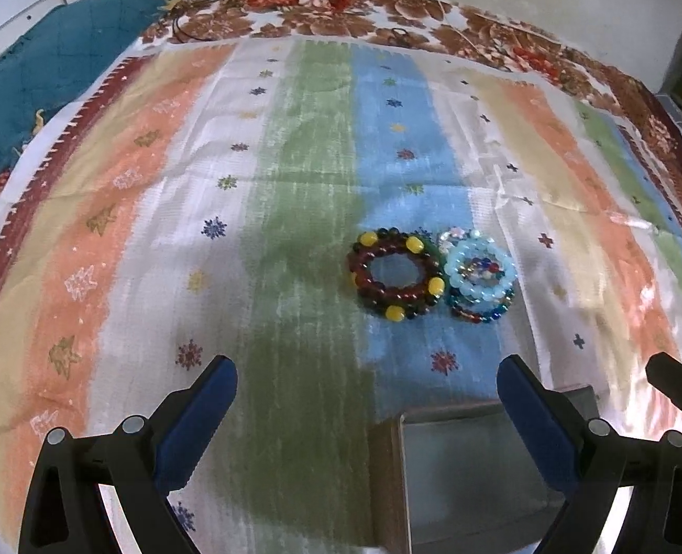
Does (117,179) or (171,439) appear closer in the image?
(171,439)

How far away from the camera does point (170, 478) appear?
0.061 meters

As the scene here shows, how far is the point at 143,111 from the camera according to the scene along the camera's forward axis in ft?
1.153

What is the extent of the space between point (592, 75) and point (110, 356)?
1177 millimetres

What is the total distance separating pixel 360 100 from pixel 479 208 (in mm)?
221

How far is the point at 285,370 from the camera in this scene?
210 millimetres

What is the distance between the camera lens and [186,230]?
0.260 meters

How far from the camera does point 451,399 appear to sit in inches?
8.39

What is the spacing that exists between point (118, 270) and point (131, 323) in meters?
0.055

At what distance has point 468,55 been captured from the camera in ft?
1.781

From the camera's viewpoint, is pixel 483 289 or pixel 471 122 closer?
pixel 483 289

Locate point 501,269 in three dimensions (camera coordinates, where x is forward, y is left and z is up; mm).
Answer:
(263, -143, 6)

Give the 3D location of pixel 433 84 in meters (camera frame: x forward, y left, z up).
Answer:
(0.435, -0.144, 0.310)

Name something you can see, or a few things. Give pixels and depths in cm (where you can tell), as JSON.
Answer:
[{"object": "floral sheet", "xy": [413, 19], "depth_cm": 57.6}, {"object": "open grey metal tin", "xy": [471, 479]}, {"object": "striped cloth", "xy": [151, 217], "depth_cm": 26.2}, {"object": "teal pillow", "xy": [36, 81]}]

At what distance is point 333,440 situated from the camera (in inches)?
7.47

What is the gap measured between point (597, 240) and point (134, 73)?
79.0cm

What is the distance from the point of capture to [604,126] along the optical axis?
0.505 metres

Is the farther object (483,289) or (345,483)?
(483,289)
